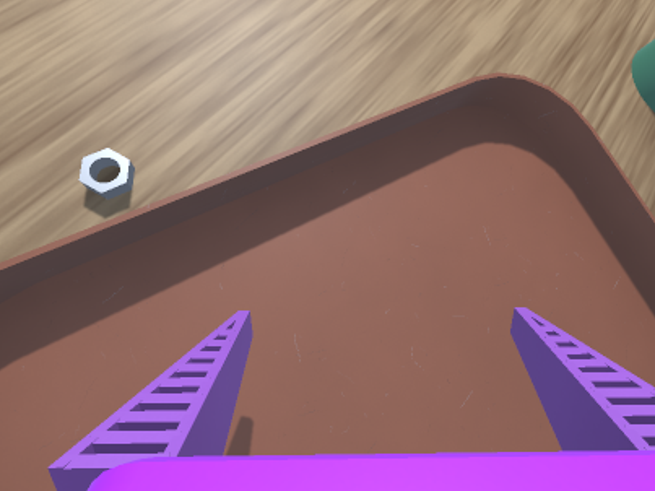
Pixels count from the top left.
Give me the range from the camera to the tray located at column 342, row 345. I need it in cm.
16.5

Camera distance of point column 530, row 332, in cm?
11.1

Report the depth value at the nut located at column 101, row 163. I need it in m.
0.160

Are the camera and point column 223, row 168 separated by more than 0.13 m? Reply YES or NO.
YES

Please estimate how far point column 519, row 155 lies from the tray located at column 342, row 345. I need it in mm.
133

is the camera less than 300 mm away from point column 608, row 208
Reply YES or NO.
YES

